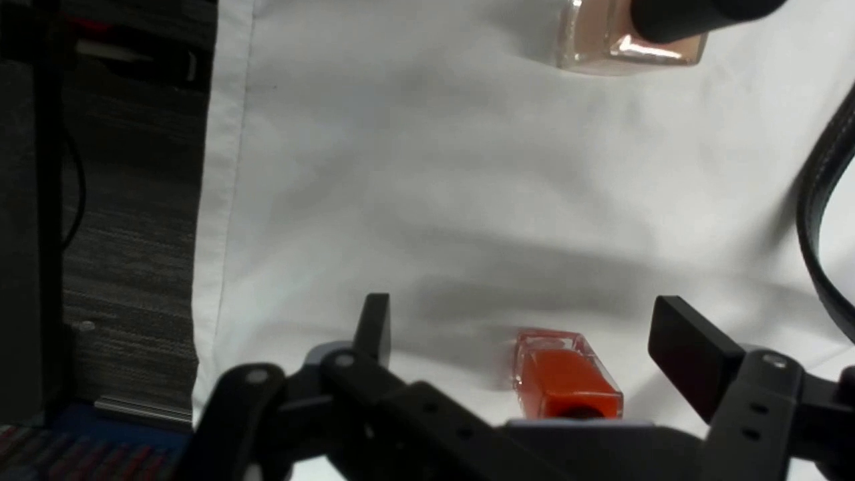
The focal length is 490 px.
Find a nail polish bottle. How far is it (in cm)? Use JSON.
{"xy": [565, 385], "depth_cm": 16.1}
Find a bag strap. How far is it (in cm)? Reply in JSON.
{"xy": [832, 154], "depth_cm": 17.2}
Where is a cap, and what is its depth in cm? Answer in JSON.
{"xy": [669, 21], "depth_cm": 10.8}
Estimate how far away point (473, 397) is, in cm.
20.0
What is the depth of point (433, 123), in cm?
16.9
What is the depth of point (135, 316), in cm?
115.2
